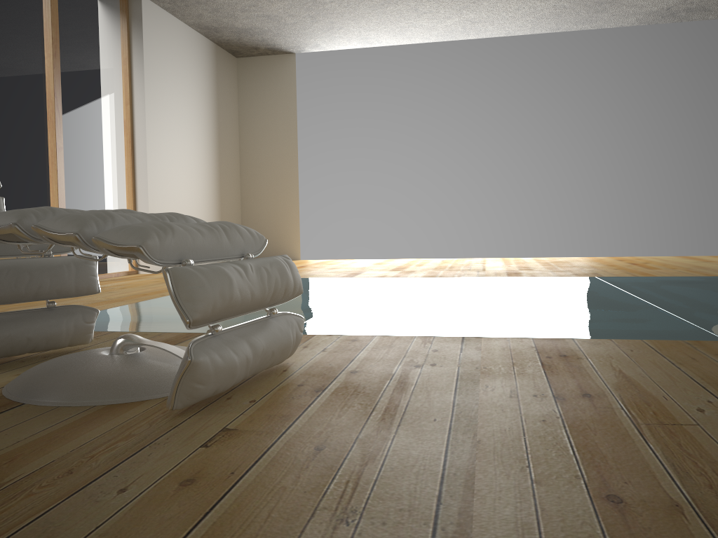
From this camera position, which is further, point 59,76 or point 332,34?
point 332,34

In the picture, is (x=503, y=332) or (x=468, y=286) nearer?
(x=503, y=332)

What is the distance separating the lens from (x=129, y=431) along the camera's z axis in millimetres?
1159

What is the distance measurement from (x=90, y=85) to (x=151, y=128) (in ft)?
2.32

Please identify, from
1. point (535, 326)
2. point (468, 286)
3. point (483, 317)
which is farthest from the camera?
point (468, 286)

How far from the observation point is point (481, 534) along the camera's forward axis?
746mm

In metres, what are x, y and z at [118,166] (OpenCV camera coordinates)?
(-2.06, -0.72, 5.33)

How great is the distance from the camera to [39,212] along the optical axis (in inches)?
56.3

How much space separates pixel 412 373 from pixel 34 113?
3873mm

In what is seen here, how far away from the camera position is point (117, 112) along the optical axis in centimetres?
531

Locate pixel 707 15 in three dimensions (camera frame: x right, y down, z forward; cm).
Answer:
(352, -238, 628)

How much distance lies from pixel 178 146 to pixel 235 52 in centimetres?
179

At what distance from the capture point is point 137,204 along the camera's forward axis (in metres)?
5.52

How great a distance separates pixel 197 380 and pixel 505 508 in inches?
26.4

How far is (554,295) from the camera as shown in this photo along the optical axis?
3226 millimetres

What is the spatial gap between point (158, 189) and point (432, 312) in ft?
12.4

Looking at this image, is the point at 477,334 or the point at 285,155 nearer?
the point at 477,334

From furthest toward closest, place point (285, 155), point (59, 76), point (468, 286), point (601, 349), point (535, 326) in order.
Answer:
point (285, 155) → point (59, 76) → point (468, 286) → point (535, 326) → point (601, 349)

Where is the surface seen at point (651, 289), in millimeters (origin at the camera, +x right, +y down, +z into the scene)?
(1595, 215, 3394)

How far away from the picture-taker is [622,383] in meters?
1.43

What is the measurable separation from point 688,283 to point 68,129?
4.41 m

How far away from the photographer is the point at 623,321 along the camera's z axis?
91.2 inches

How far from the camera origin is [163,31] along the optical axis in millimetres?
5799
